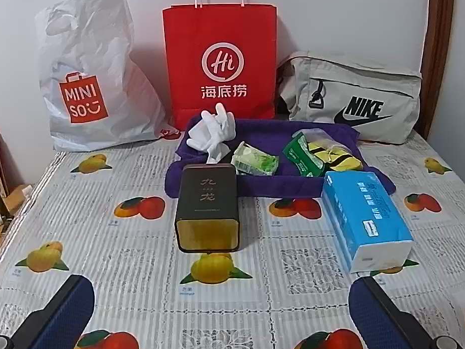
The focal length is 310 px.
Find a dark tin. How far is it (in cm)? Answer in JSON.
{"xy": [208, 206], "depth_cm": 38.3}
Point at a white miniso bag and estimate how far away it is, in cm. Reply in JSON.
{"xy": [89, 78], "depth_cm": 49.2}
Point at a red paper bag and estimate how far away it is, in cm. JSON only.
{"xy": [219, 63], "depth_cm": 58.8}
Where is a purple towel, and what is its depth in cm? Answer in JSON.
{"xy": [280, 181], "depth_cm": 47.6}
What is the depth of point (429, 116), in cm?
75.9
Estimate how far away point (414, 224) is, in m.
0.435
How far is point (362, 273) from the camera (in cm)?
36.6
